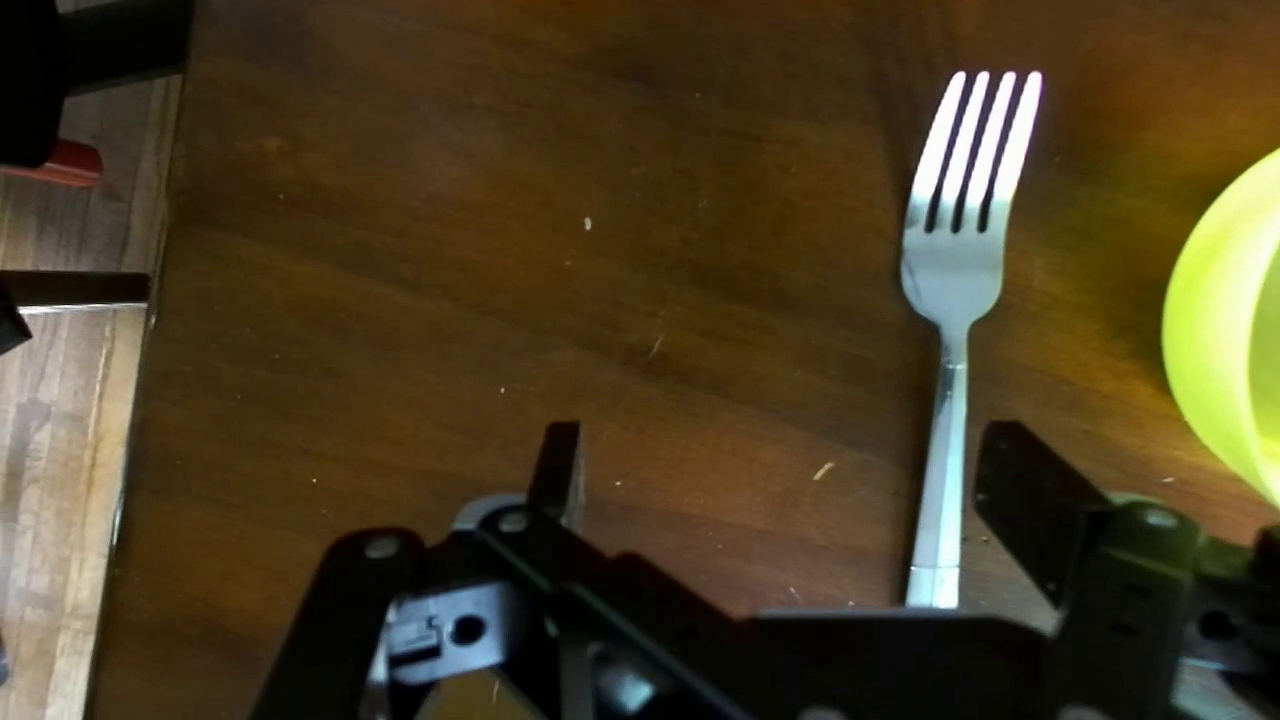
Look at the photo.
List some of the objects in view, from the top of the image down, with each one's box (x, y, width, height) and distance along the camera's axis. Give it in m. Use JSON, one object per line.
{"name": "silver metal fork", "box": [901, 72, 141, 536], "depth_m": 0.196}
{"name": "yellow-green bowl", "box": [1162, 151, 118, 355], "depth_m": 0.166}

